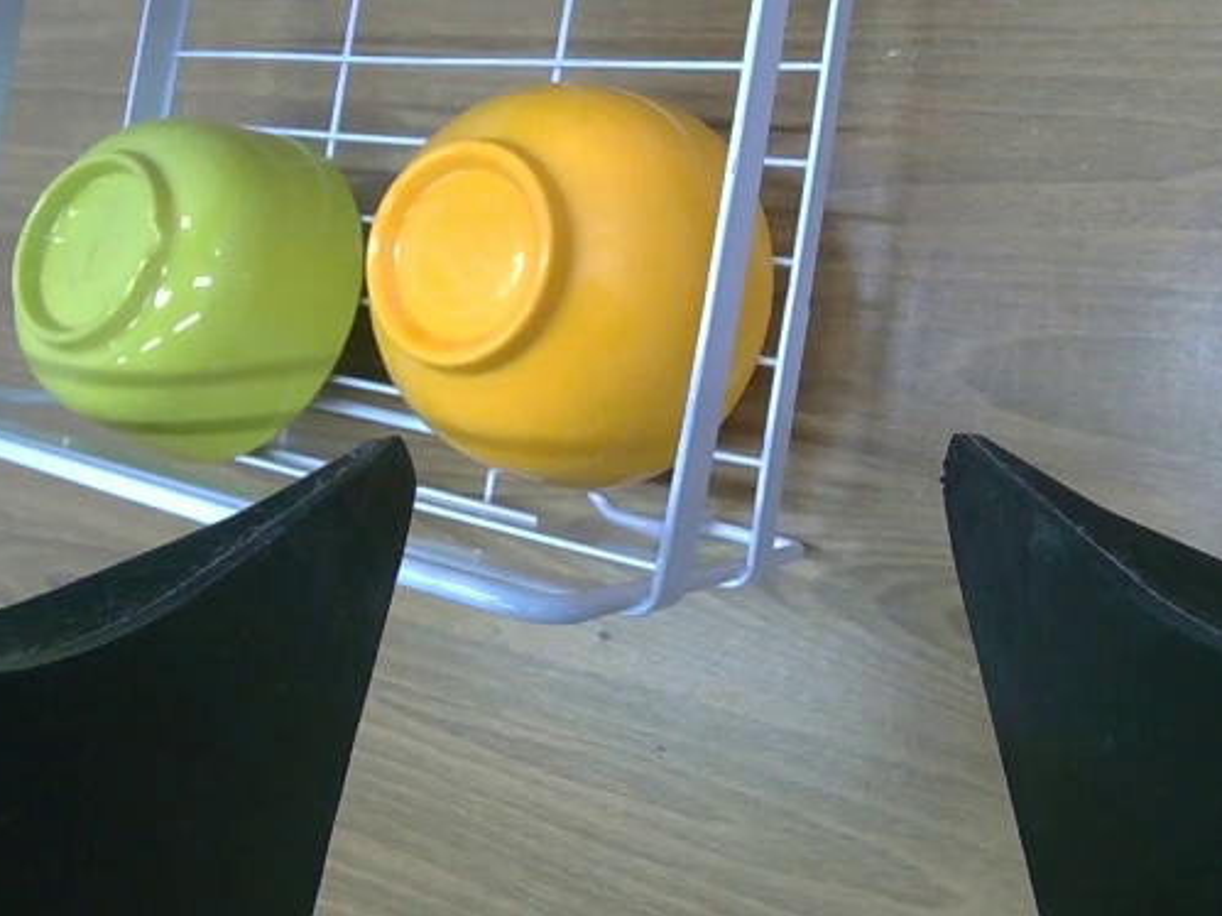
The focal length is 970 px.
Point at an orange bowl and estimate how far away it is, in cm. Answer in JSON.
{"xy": [539, 246], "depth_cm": 21.2}
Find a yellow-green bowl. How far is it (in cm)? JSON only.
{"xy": [192, 258], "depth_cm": 26.1}
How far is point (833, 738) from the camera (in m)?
0.277
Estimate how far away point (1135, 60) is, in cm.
26.5
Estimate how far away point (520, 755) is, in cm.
31.5
